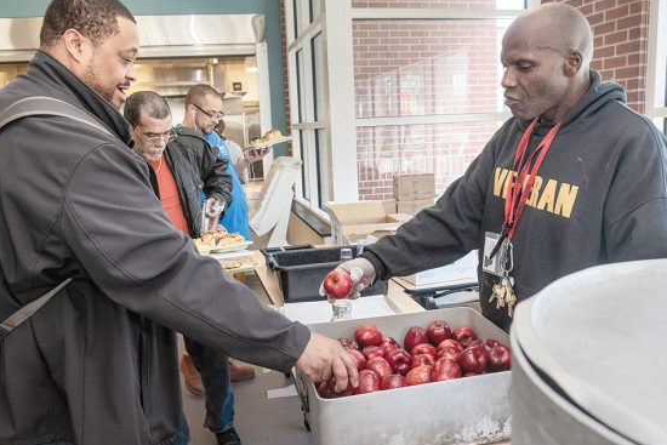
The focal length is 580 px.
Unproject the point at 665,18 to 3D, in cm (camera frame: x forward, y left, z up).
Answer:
(277, -156, 96)

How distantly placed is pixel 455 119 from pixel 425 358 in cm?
333

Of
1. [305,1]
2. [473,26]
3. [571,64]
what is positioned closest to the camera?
[571,64]

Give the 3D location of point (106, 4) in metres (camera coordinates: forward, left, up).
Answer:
(1.42, 0.55, 0.53)

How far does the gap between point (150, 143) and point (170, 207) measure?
0.41 m

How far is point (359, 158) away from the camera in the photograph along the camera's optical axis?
4.38 metres

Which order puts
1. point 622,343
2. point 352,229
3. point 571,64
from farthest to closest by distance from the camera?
1. point 352,229
2. point 571,64
3. point 622,343

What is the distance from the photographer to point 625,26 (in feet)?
9.74

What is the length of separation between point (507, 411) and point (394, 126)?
11.1 feet

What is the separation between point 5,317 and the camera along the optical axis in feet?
4.05

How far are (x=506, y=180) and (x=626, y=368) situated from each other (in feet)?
4.34

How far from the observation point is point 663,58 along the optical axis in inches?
110

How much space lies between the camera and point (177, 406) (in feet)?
4.58

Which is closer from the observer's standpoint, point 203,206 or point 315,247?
point 315,247

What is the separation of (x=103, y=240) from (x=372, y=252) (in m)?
0.85

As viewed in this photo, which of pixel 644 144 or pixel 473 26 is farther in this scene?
pixel 473 26

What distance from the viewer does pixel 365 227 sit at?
313 centimetres

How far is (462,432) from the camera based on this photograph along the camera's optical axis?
3.89ft

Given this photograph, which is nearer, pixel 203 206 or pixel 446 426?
pixel 446 426

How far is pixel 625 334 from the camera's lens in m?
0.41

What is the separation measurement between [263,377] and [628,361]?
3465mm

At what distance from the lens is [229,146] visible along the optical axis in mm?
5233

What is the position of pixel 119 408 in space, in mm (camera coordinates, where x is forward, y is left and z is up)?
(1259, 468, -406)
